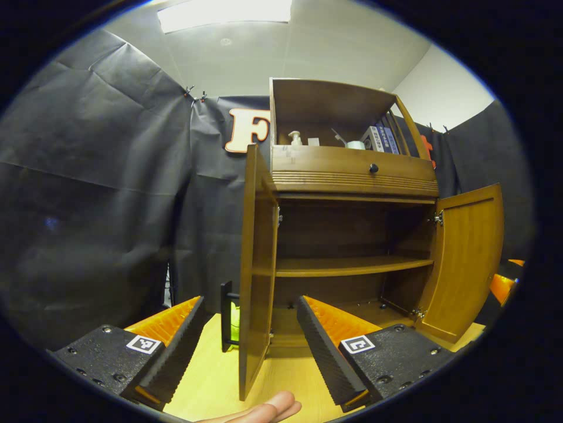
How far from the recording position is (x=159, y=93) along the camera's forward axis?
0.499 m

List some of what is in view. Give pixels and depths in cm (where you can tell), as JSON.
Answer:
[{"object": "brown wooden shoe cabinet", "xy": [353, 176], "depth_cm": 45.7}, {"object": "black handle", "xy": [227, 317]}]

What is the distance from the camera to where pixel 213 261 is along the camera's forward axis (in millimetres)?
754

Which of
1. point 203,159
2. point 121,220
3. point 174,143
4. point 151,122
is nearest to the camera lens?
point 121,220

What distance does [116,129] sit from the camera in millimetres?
333

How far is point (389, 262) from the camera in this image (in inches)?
20.46

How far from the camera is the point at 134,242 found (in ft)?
1.284

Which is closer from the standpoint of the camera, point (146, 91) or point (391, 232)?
point (146, 91)

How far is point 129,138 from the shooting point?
39.2cm

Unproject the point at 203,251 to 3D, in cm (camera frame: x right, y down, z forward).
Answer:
(-32.8, 19.2, 72.7)

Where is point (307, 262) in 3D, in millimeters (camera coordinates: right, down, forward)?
(88, 186, 582)

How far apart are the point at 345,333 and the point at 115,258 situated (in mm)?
514

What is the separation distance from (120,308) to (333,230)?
0.826 meters

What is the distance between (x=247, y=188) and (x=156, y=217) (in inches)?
18.08

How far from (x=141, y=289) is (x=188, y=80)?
1.186 m

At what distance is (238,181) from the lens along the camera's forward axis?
82.9 cm

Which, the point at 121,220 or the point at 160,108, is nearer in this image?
the point at 121,220

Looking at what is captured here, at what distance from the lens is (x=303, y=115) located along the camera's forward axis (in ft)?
2.513
